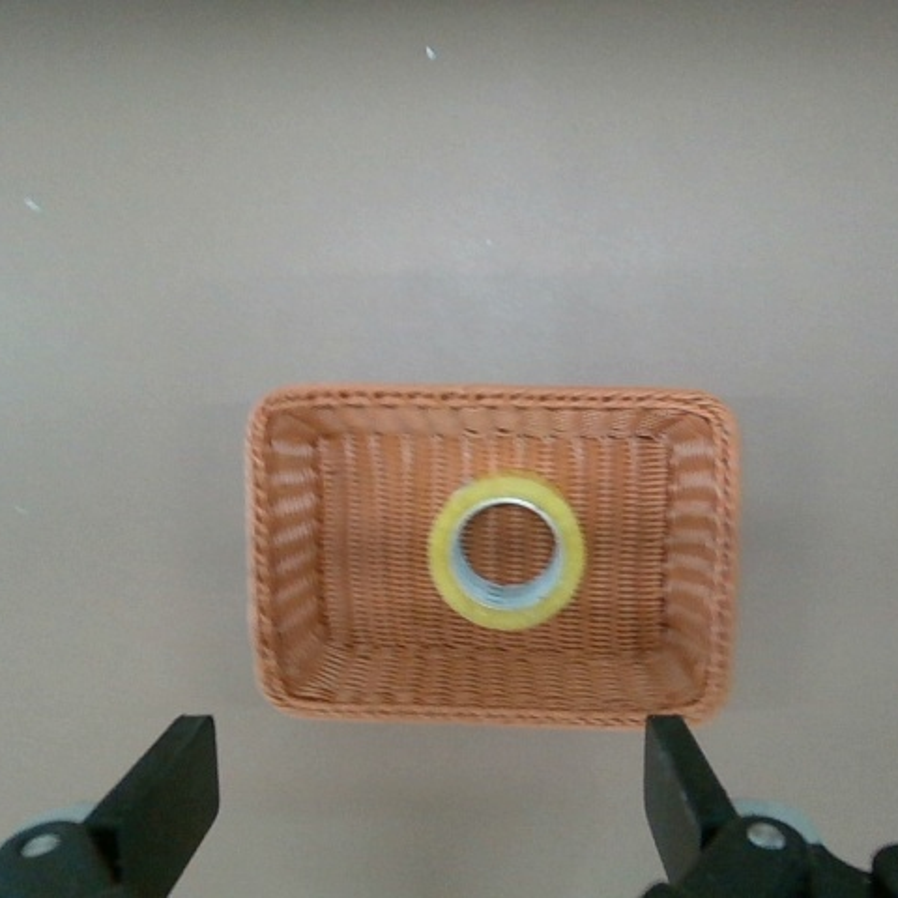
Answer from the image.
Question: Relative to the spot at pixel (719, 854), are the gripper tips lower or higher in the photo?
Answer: Higher

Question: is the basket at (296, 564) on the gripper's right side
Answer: No

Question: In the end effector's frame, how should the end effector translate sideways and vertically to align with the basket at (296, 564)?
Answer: Left 12.9 centimetres, down 5.3 centimetres

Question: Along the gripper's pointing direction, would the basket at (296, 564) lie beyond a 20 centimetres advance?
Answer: Yes

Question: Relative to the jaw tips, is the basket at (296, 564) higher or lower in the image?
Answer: Higher

